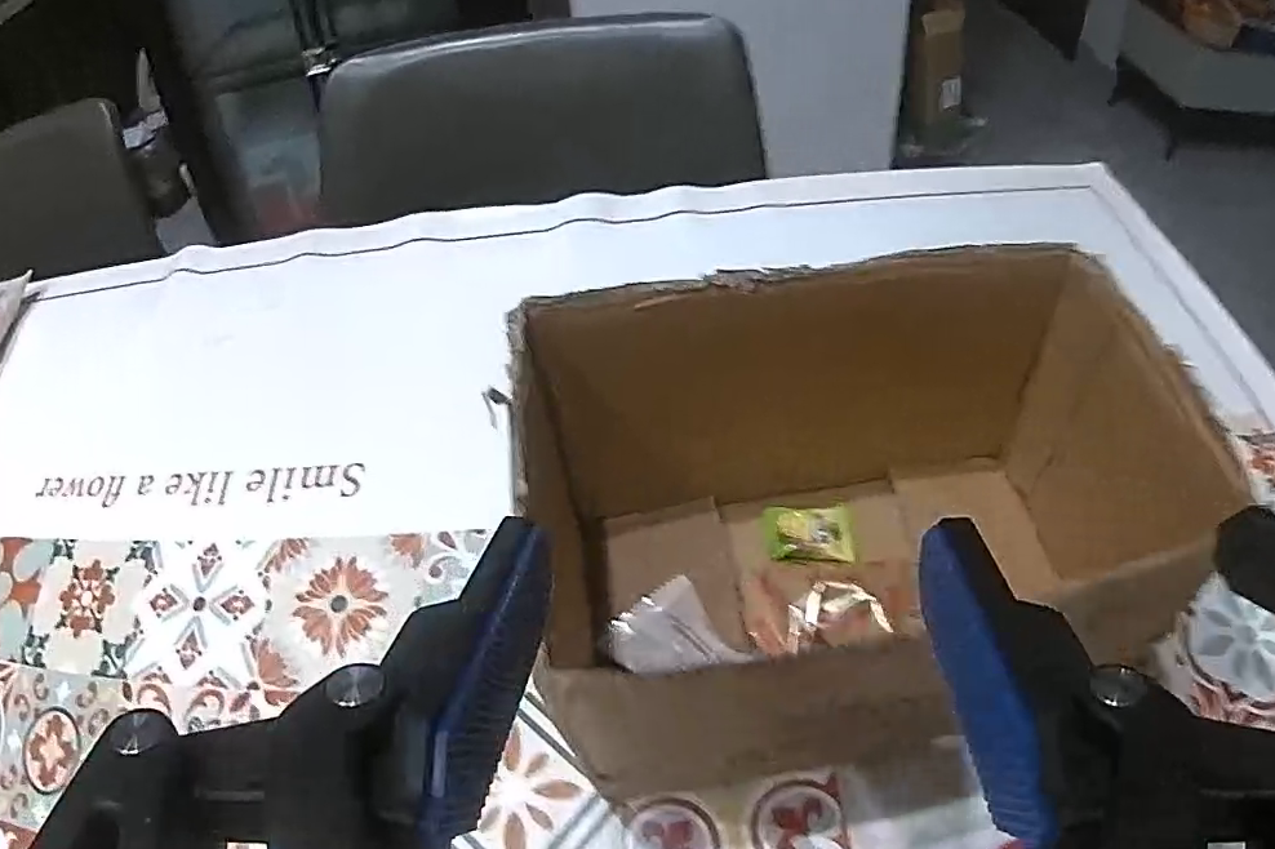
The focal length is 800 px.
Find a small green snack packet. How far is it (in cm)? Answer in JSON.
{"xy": [798, 536], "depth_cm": 36.9}
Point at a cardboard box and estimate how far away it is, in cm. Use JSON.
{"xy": [991, 383], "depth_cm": 36.4}
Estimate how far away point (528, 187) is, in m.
0.628
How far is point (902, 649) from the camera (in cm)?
20.0
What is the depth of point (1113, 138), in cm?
218.6
